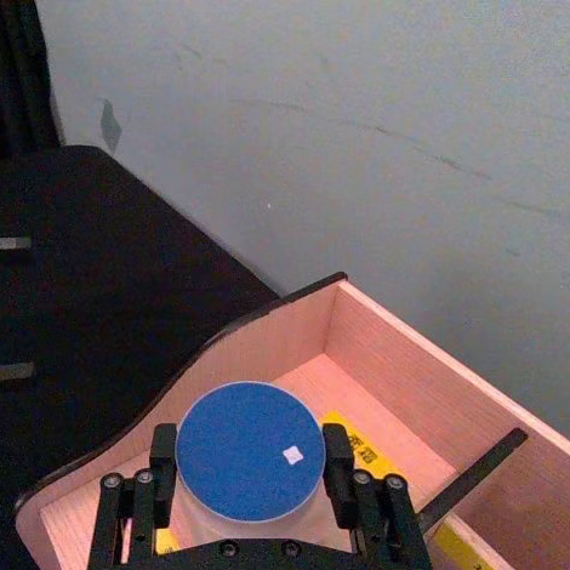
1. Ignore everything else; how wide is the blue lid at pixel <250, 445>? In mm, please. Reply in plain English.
The blue lid at pixel <250, 445> is roughly 47 millimetres across.
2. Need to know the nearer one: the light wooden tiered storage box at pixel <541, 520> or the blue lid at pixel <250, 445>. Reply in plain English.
Comparing how far the light wooden tiered storage box at pixel <541, 520> and the blue lid at pixel <250, 445> are from the camera, the nearer is the blue lid.
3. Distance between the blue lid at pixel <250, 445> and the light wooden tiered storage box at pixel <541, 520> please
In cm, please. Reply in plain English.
The 3D distance between the blue lid at pixel <250, 445> and the light wooden tiered storage box at pixel <541, 520> comes to 14.0 centimetres.
